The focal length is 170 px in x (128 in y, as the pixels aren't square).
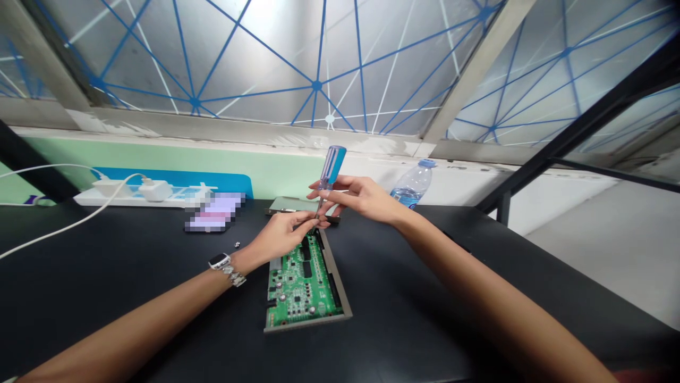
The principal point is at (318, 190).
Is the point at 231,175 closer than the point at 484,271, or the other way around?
the point at 484,271

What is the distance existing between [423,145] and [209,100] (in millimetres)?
559

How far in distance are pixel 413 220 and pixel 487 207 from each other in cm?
54.3

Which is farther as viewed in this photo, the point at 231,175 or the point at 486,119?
the point at 486,119

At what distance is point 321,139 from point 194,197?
1.169 ft

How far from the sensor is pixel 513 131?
1.768 ft

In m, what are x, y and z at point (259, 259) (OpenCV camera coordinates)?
(-0.079, 0.124, 0.226)

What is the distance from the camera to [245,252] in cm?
22.7

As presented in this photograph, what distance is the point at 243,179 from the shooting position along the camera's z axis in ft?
1.425

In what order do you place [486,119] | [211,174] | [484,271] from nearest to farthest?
[484,271] → [211,174] → [486,119]

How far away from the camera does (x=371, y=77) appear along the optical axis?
0.364 metres

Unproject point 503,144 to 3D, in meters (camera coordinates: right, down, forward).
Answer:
(0.630, -0.202, 0.568)

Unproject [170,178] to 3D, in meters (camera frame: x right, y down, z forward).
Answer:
(-0.369, -0.037, 0.421)

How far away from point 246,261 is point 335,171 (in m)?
0.194

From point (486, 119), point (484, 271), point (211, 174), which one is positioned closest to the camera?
point (484, 271)

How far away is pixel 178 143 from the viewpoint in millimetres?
391

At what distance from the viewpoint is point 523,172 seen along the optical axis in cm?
46.0

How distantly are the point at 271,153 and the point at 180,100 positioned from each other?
0.241m

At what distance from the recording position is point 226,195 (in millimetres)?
425

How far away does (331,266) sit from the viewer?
26.1 centimetres

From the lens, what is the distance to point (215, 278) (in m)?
0.194

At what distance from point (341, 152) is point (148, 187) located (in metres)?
0.407

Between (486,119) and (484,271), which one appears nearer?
(484,271)
